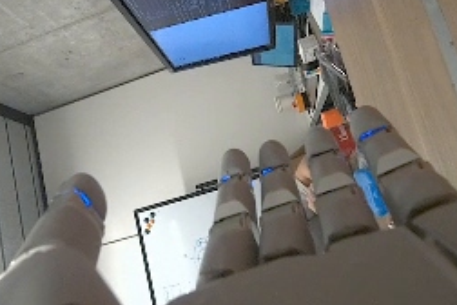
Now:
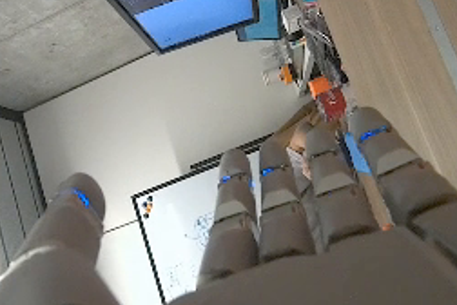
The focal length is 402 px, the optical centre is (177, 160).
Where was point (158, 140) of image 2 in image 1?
[166, 156]
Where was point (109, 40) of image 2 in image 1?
[124, 53]
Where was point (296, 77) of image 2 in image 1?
[308, 106]
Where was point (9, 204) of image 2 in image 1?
[12, 207]
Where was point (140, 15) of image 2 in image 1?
[156, 32]
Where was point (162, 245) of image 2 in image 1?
[160, 264]
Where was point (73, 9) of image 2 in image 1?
[91, 20]
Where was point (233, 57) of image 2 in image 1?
[246, 80]
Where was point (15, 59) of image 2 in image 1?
[30, 63]
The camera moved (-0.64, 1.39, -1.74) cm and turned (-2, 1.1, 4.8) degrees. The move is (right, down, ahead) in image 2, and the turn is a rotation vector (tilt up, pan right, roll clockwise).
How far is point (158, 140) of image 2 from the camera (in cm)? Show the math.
Match in image 1: (166, 156)
Lens distortion: small
Corrected for the turn = (166, 156) rotated by (2, -1.1, -4.8) degrees = (157, 143)
Parallax in y = 143 - 140 = 3 px, too small to triangulate
Depth: about 244.5 cm
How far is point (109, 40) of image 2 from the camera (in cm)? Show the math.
Match in image 1: (124, 53)
Lens distortion: small, but non-square pixels can throw off triangulation
Depth: about 219.7 cm
